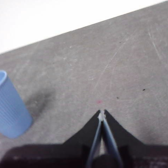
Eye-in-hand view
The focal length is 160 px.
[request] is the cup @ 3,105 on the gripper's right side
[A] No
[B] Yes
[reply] [A] No
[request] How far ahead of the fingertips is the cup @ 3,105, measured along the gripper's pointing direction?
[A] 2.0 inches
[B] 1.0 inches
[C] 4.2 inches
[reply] [C] 4.2 inches
